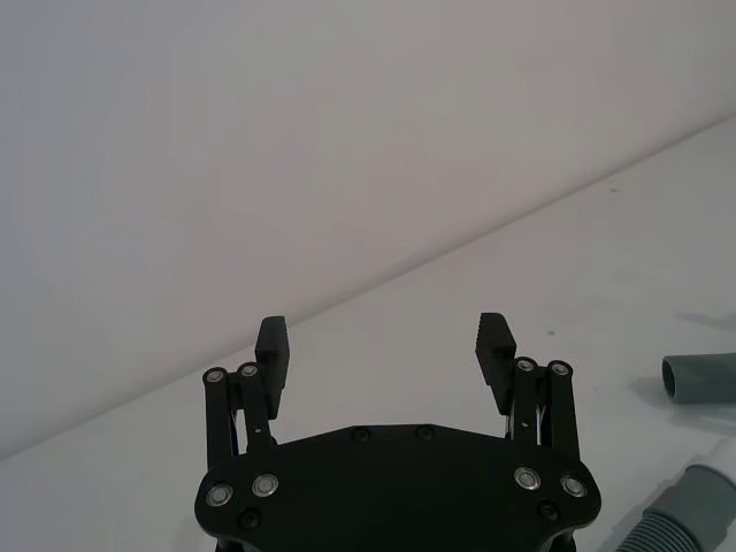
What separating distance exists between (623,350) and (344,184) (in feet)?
0.766

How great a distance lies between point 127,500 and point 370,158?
28.2 centimetres

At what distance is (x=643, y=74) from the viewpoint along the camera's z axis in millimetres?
519

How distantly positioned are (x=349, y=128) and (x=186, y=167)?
0.123 meters

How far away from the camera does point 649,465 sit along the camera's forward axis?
22.8 cm

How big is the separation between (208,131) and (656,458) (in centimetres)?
31.5

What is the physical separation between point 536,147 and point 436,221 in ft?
0.470

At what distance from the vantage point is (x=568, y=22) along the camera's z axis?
1.402 feet

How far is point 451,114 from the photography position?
1.301 feet

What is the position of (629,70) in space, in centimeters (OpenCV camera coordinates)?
(29.5, -23.3, 50.3)

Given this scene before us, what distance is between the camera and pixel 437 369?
29.9 centimetres

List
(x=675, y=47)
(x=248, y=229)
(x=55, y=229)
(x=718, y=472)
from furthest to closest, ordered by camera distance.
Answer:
(x=675, y=47) → (x=248, y=229) → (x=55, y=229) → (x=718, y=472)

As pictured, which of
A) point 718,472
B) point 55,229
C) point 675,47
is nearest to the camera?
point 718,472

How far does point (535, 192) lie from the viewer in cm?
49.8

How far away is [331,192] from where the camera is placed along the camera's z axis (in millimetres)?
357

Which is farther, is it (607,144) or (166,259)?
(607,144)

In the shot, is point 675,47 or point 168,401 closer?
point 168,401

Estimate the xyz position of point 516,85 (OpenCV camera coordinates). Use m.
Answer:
(0.143, -0.183, 0.428)

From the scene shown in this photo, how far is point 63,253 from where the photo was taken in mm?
266

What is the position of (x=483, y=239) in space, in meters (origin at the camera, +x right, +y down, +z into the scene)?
(0.114, -0.037, 0.440)

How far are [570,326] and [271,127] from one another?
0.252m

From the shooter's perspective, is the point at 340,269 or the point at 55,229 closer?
the point at 55,229

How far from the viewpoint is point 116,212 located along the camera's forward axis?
274 millimetres
